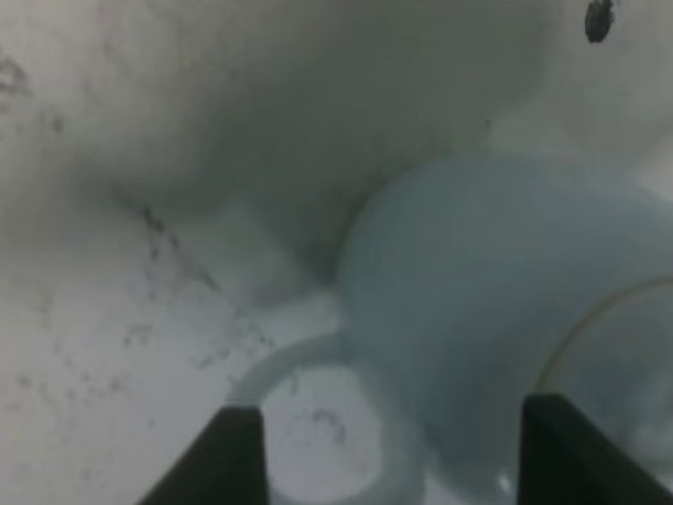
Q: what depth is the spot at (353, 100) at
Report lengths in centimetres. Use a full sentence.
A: The z-distance from the camera to the spot at (353, 100) is 17.7 centimetres.
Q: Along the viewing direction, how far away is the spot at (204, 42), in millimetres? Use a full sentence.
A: The spot at (204, 42) is at a depth of 158 millimetres.
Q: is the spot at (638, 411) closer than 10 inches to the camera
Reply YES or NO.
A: YES.
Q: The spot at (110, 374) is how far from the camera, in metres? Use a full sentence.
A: The distance between the lens and the spot at (110, 374) is 0.176 metres.
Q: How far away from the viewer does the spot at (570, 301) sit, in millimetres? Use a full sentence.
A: The distance between the lens and the spot at (570, 301) is 144 millimetres.
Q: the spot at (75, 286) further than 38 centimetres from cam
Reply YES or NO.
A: NO.
